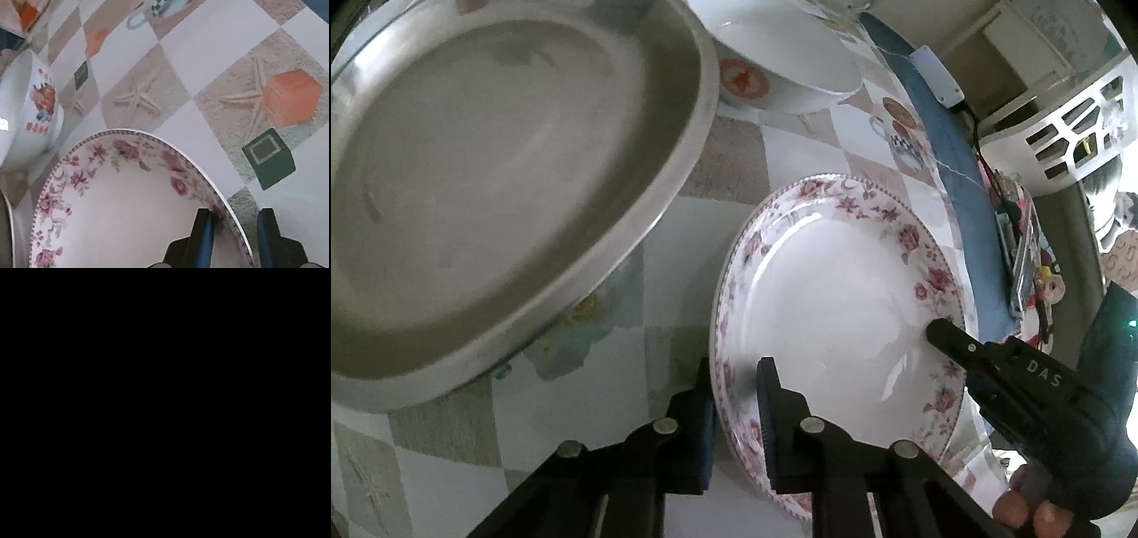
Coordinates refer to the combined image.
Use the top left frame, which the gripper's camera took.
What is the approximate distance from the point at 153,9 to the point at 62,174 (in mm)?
146

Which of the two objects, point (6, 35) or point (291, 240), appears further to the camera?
point (6, 35)

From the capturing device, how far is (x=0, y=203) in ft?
0.748

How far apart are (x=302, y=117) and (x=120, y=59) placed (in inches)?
6.09

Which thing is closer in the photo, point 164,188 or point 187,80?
point 164,188

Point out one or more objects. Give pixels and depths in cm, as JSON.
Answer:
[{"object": "table", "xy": [184, 114], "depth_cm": 16.5}]

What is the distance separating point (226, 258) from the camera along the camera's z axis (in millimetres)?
114

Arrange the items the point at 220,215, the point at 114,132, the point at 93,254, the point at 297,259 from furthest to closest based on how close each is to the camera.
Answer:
the point at 93,254 > the point at 114,132 > the point at 220,215 > the point at 297,259

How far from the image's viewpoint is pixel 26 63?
0.246 meters

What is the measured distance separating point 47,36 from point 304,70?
0.357 m

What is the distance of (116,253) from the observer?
16.5 cm

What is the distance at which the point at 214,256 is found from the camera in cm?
12.1

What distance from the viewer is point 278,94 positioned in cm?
13.1

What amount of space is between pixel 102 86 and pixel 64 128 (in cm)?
5.8

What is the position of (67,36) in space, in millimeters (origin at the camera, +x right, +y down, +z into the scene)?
(-122, -114, 311)

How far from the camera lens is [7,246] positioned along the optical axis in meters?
0.208

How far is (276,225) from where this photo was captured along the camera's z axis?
9.4 centimetres

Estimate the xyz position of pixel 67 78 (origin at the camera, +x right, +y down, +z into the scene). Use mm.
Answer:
(-103, -56, 276)
